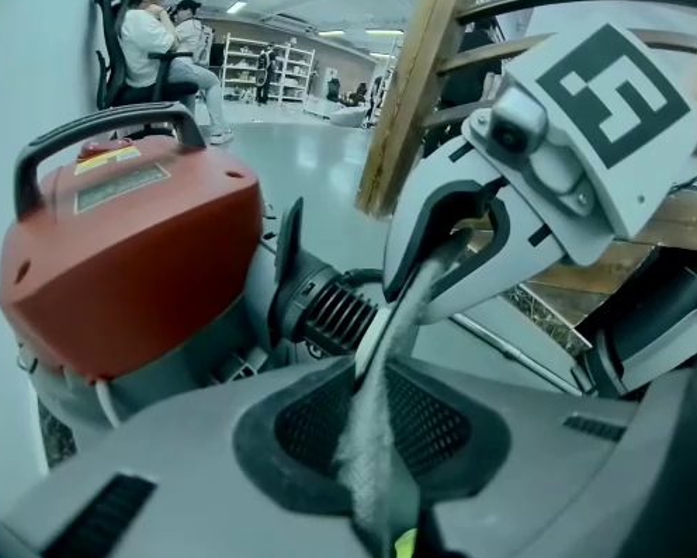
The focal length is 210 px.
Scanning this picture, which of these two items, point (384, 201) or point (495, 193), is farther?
point (384, 201)

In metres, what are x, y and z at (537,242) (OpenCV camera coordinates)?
(0.099, -0.017, 0.086)

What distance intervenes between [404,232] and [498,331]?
2.435 feet

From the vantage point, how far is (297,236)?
0.436ft

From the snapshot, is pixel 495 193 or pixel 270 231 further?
pixel 270 231

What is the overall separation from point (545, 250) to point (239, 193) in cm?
16.6

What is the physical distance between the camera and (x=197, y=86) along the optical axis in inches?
32.71

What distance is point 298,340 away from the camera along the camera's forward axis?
0.13 m

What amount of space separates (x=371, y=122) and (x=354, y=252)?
358.1cm

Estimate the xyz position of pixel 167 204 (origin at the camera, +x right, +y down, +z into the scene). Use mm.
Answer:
(-85, -32, 79)

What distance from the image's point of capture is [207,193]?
0.301 feet

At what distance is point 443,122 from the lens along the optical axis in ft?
1.99

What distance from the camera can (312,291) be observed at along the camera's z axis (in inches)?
4.94

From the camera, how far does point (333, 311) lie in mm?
127

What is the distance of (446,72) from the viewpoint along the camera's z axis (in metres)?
0.49

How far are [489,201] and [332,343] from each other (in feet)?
0.40

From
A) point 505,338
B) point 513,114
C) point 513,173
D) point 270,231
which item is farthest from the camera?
point 505,338

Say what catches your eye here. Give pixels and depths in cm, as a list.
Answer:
- grey bar (385, 347): 11.1 cm
